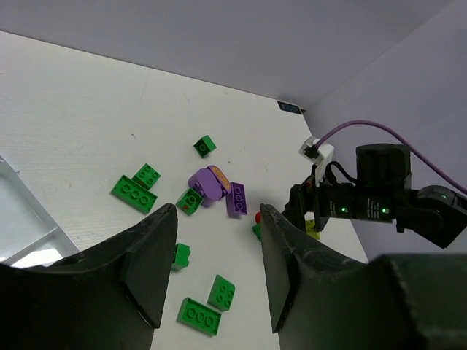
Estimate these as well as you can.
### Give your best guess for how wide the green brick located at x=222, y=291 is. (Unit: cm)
3.7 centimetres

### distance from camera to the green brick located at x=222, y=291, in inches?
17.5 inches

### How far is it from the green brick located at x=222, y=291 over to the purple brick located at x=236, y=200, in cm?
16.9 centimetres

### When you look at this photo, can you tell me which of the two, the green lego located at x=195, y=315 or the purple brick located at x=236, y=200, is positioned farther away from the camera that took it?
the purple brick

